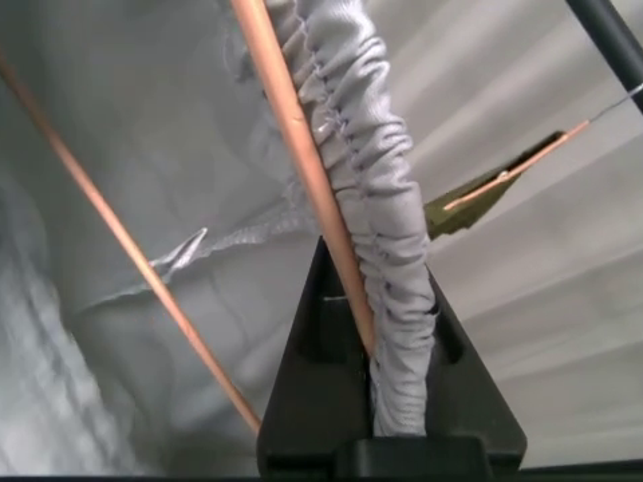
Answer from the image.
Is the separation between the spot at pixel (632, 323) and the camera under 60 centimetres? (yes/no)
no
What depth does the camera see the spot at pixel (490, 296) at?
112.5 centimetres
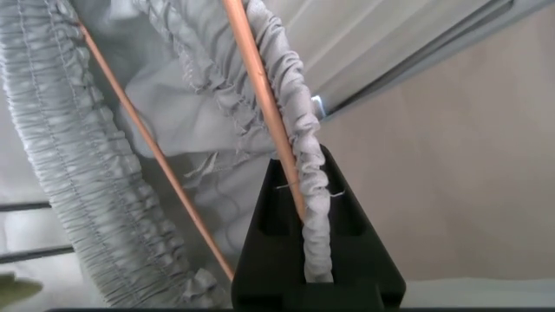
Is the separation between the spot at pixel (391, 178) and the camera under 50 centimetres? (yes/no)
no
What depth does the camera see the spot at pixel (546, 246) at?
79.0 centimetres
